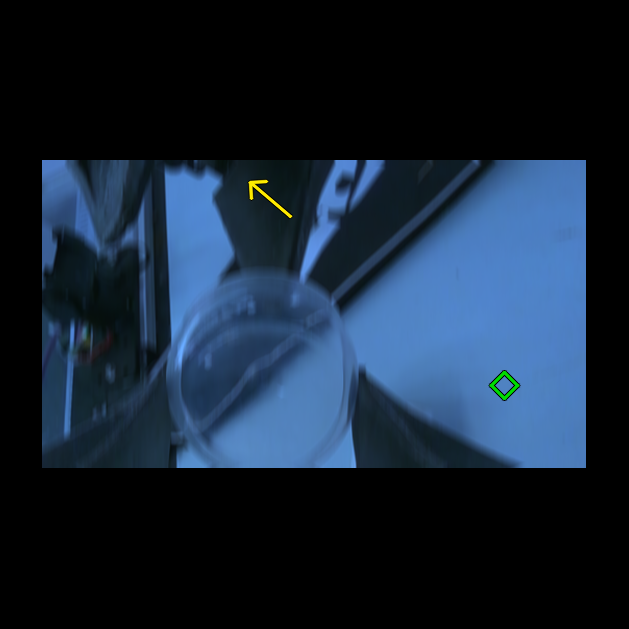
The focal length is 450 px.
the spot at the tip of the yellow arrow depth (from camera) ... 176 millimetres
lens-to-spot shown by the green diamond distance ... 413 millimetres
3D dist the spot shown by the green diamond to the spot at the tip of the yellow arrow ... 326 millimetres
